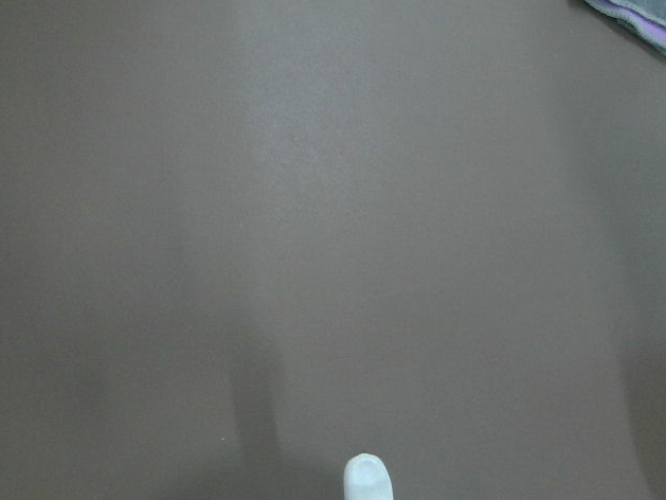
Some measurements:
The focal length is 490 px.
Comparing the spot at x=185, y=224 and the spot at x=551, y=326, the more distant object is the spot at x=551, y=326.
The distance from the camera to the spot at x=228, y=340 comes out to 23.7 cm.
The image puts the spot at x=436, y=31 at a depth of 32.8 cm.
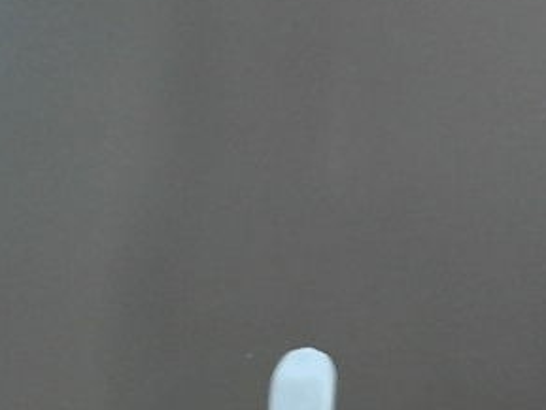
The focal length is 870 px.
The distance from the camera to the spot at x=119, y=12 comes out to 36.8 cm.
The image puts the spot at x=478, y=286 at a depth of 28.4 cm.
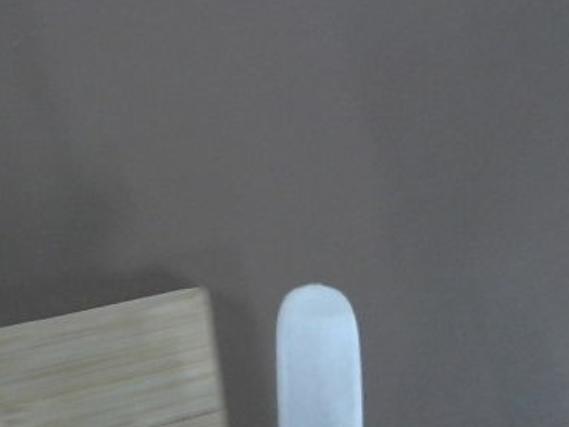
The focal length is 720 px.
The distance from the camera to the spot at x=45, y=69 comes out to 25.6 cm.
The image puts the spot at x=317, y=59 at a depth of 28.5 cm.
